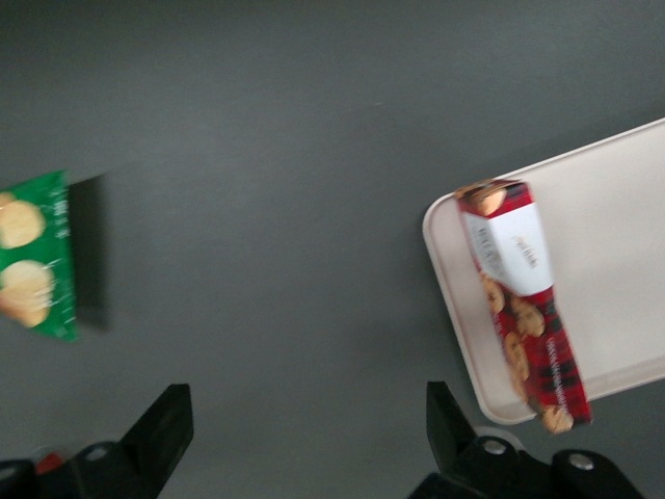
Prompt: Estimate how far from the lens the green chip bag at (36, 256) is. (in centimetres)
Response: 38.5 centimetres

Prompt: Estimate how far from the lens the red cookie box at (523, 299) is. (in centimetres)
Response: 33.7 centimetres

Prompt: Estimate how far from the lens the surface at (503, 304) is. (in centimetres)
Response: 37.4 centimetres

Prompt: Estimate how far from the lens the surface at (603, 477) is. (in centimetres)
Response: 9.0 centimetres

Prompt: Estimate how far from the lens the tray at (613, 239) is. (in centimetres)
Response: 40.3 centimetres

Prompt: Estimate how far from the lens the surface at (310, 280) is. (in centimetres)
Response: 42.1 centimetres

